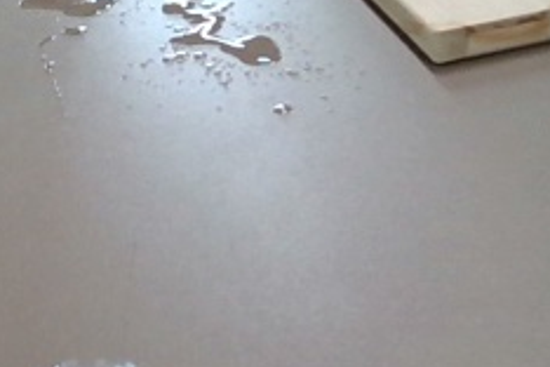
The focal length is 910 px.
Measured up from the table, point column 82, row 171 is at 0.0 cm.
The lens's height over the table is 19.9 cm.
